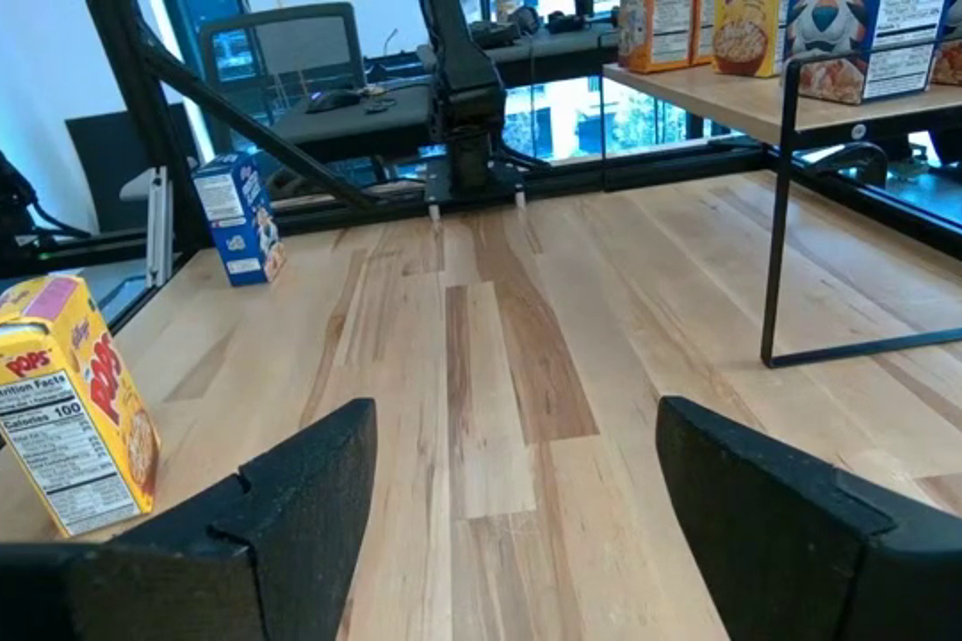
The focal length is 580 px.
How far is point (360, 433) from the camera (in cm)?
9.3
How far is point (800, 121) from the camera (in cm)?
30.7
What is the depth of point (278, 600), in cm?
6.6
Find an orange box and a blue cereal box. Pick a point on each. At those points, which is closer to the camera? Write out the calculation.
Orange box: at (658, 29), depth ≈ 51.8 cm
Blue cereal box: at (863, 86), depth ≈ 31.6 cm
Comparison: 31.6 < 51.8
Closer: blue cereal box
